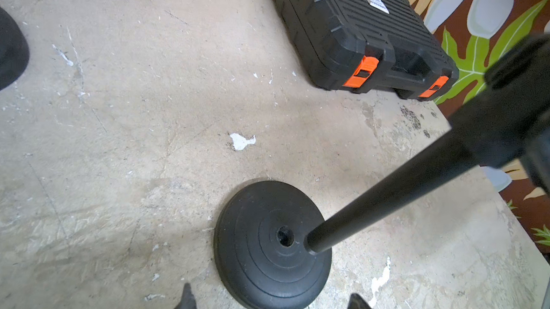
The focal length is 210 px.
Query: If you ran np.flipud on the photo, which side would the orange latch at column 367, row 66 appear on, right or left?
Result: Right.
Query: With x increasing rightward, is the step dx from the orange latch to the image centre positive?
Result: No.
